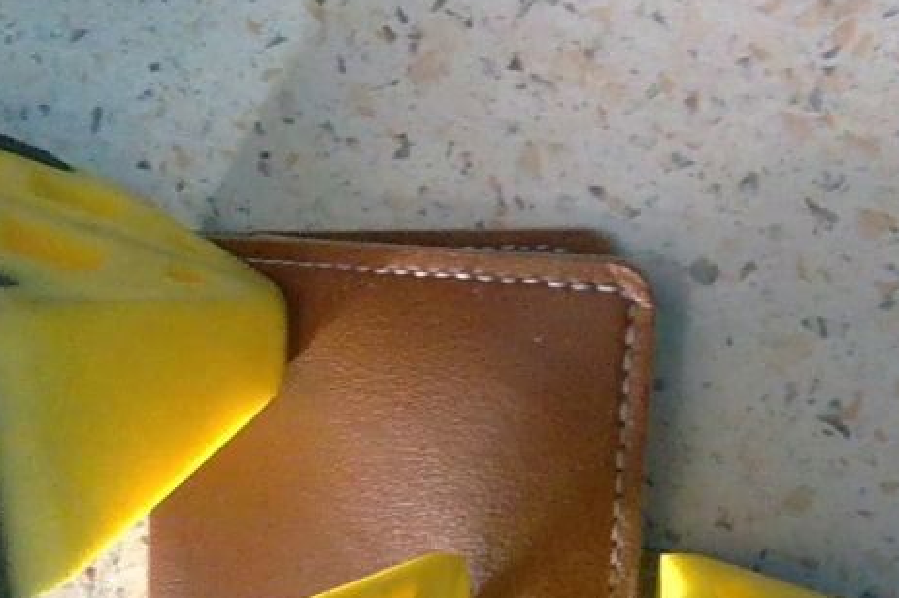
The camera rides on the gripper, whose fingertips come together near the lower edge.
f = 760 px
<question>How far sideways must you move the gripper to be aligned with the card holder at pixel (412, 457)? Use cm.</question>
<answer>left 2.0 centimeters</answer>
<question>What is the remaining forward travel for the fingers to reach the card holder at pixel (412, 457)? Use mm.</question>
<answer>13 millimeters</answer>
